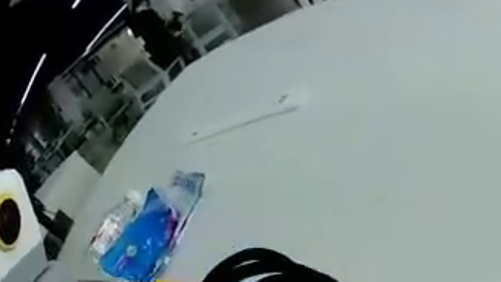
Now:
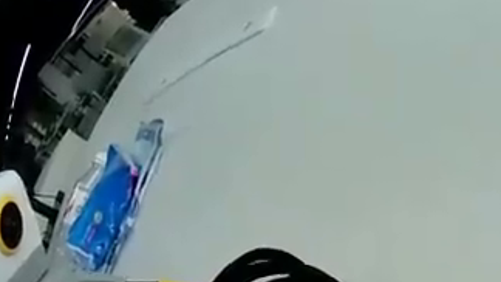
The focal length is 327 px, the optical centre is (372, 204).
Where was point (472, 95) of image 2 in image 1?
[480, 189]
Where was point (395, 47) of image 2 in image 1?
[420, 142]
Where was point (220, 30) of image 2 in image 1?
[253, 93]
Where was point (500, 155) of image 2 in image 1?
[498, 236]
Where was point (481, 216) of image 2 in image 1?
[484, 279]
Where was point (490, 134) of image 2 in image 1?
[492, 220]
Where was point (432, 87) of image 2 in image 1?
[450, 181]
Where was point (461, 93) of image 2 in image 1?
[472, 187]
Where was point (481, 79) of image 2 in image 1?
[487, 177]
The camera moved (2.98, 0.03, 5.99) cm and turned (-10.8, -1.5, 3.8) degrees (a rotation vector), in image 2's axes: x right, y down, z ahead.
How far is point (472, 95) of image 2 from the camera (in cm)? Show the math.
Same point in image 1: (480, 189)
Lens distortion: too large to triangulate
Depth by eye ≈ 17.4 cm
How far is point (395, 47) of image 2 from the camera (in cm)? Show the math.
Same point in image 1: (420, 142)
Lens distortion: too large to triangulate
Depth by eye ≈ 22.1 cm
